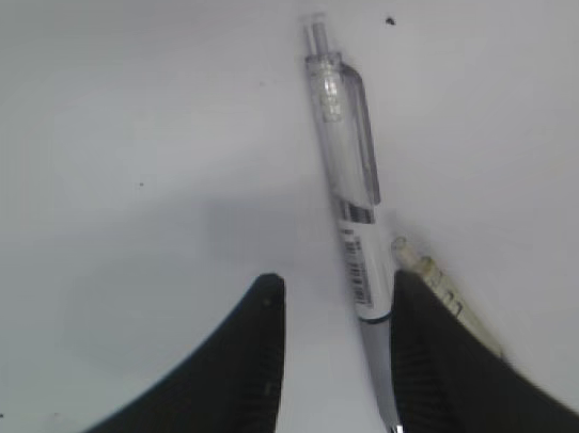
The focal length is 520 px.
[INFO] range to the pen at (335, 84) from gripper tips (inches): 3
